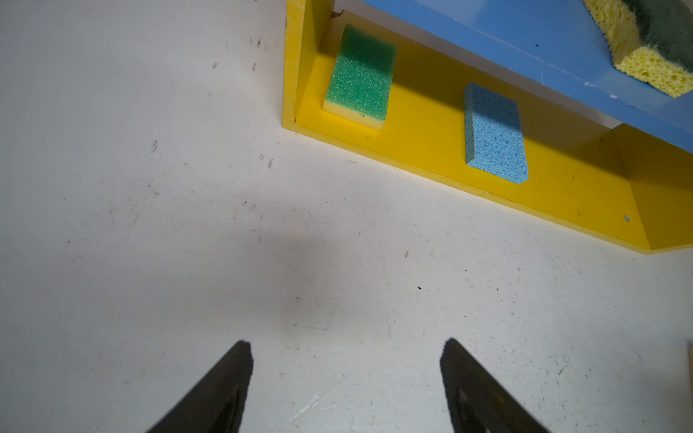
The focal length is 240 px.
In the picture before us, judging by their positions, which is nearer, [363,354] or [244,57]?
[363,354]

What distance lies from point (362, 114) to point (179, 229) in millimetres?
197

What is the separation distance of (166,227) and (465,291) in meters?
0.28

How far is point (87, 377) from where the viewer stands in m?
0.15

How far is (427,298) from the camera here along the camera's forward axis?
0.762 ft

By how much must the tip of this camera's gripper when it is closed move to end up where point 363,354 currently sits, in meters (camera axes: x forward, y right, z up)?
(0.106, 0.015, -0.060)

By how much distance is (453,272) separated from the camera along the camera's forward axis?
0.818ft

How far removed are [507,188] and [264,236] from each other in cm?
28.5

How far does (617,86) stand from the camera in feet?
0.56

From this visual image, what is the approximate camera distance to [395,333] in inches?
8.41

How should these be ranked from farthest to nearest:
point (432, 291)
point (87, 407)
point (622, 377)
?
point (622, 377)
point (432, 291)
point (87, 407)

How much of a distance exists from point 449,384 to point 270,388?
142mm

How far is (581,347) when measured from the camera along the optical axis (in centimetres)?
25.9

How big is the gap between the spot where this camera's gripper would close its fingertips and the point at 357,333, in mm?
120

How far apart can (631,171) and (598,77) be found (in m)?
0.33

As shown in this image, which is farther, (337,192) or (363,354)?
(337,192)

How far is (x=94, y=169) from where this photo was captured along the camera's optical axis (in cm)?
19.7

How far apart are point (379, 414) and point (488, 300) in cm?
14.7

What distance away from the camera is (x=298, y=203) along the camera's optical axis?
0.23m

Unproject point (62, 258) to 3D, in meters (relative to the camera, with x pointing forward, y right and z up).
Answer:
(0.172, -0.201, -0.031)

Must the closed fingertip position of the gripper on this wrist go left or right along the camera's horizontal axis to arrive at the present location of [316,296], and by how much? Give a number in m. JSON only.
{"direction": "left", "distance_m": 0.024}

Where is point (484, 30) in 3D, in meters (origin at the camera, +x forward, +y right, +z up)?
(0.149, 0.085, 0.104)

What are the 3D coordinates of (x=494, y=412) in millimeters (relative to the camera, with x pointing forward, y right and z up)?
(64, 39, -49)

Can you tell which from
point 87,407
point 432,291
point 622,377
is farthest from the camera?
point 622,377

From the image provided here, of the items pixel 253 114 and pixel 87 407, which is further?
pixel 253 114

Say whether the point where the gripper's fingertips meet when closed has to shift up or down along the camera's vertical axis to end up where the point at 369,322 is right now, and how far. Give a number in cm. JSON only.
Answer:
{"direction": "down", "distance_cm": 4.0}

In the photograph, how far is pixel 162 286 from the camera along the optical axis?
0.597 ft
